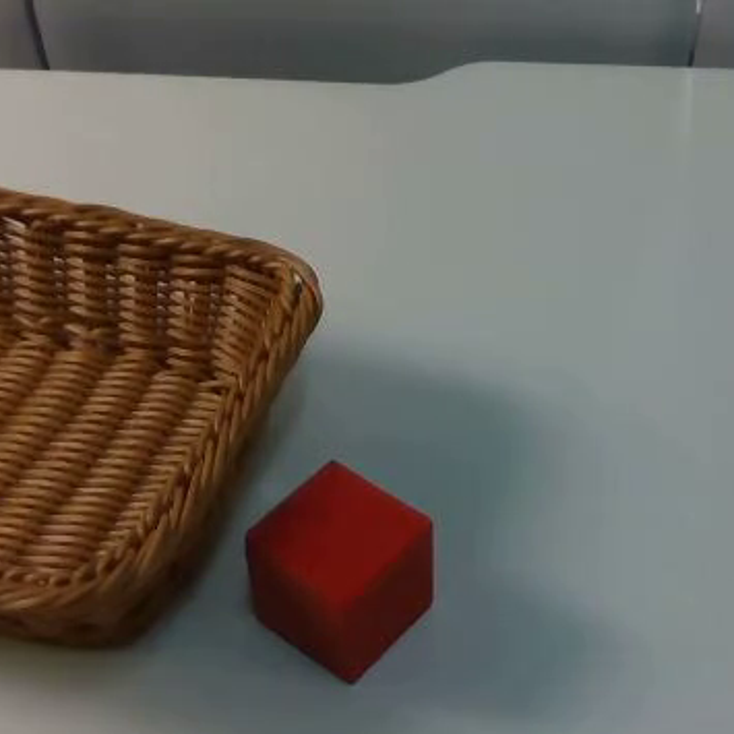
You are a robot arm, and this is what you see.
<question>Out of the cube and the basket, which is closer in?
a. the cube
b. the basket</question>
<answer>a</answer>
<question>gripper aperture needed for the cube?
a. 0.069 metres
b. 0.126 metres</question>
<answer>a</answer>
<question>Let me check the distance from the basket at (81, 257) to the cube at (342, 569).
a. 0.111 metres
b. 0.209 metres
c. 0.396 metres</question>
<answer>b</answer>
